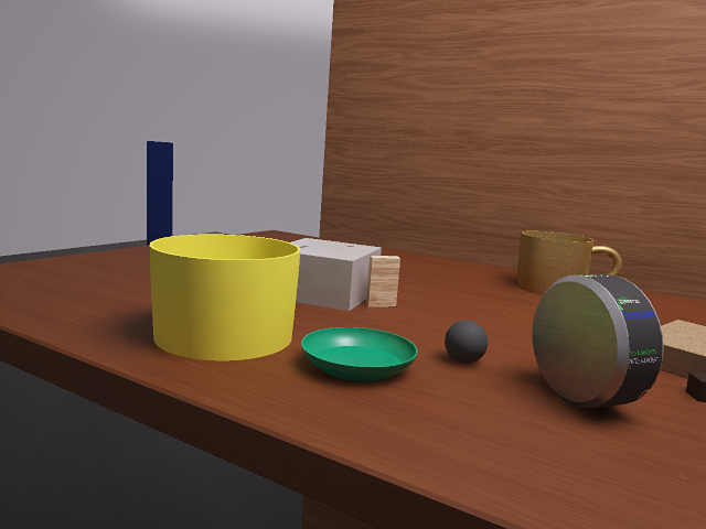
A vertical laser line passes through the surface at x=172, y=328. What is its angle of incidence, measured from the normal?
87 degrees
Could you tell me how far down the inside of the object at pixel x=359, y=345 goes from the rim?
0.012 m
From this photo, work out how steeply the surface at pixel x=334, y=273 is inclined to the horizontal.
90 degrees
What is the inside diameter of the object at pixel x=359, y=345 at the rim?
0.081 m
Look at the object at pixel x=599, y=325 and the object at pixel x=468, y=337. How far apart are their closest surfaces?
0.034 m
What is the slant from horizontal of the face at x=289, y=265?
88 degrees
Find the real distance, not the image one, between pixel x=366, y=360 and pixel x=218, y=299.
0.114 m
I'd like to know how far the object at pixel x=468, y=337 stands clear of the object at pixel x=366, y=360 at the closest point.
0.028 m
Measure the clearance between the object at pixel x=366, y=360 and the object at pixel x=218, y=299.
0.020 m
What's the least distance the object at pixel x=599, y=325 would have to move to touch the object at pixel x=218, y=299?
0.177 m
